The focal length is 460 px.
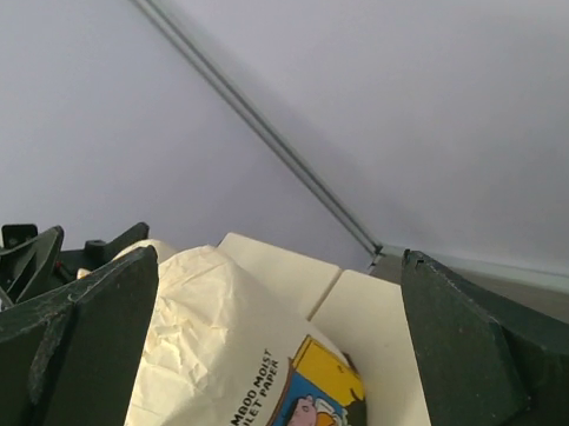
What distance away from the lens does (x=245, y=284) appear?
0.695 feet

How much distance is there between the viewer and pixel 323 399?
229 millimetres

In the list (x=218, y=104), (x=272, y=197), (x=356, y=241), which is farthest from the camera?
(x=356, y=241)

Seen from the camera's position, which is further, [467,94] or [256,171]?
[256,171]

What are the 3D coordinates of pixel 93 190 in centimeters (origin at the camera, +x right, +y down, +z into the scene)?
(-32.4, -3.9, 78.1)

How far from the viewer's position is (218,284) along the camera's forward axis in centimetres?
21.1

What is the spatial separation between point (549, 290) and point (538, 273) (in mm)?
34

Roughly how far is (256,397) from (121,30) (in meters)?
0.745

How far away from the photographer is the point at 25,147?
72.5cm

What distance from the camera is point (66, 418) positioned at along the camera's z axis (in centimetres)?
8.9

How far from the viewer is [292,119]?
856mm

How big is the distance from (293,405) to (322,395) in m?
0.019

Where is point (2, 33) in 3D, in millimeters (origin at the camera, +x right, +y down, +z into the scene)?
(-433, -276, 696)

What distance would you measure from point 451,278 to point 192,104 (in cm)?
80.0

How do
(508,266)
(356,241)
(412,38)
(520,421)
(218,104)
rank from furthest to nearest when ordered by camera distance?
(356,241) → (218,104) → (508,266) → (412,38) → (520,421)

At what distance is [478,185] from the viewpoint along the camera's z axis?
669mm

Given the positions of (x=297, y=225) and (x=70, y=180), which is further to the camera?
(x=297, y=225)

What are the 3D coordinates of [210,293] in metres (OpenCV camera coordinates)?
(-0.034, 0.037, 0.212)

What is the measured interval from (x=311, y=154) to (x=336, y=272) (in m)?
0.595

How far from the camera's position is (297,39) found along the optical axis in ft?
2.144

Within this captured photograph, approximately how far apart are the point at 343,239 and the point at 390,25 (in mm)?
593

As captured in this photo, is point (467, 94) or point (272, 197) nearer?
point (467, 94)

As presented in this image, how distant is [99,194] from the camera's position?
787mm
